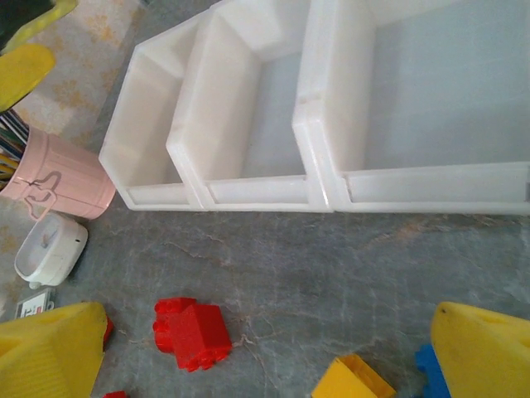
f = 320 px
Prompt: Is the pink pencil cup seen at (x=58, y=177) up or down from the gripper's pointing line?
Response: down

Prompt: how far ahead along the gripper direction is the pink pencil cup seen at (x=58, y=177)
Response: 29.0cm

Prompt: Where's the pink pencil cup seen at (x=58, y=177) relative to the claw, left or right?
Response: left

